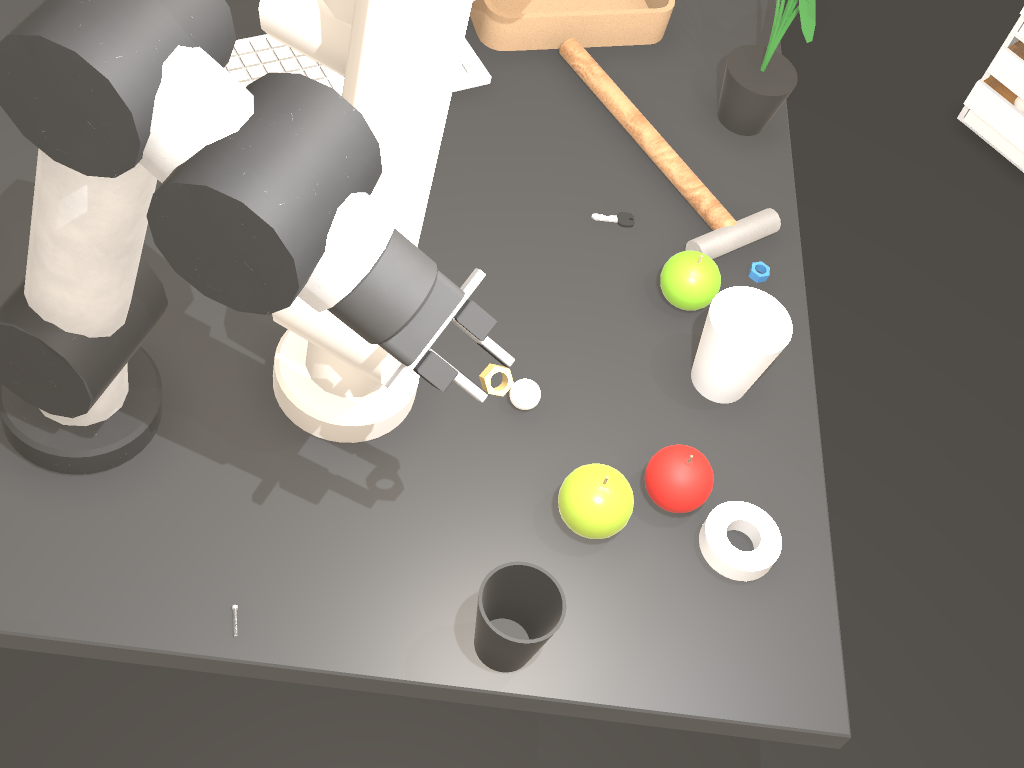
Prompt: Which is farther out, the nut located at (x=757, y=275) or the cup located at (x=516, y=614)?
Response: nut

Prompt: What's the distance to the surface at (x=321, y=124) from the camera position in centimeters?
Response: 83.5

Prompt: camera distance: the surface at (x=158, y=289) less than the surface at (x=242, y=78)? True or false?
Response: true

Prompt: Along the viewing direction, how far away is the surface at (x=112, y=418) in centimeters?
Response: 116.5

Prompt: Which is the more faraway one, the surface at (x=520, y=447) or the surface at (x=570, y=197)?
Response: surface at (x=570, y=197)

Prompt: How far back from the lens is the surface at (x=229, y=568) in centimeters?
Response: 114.6

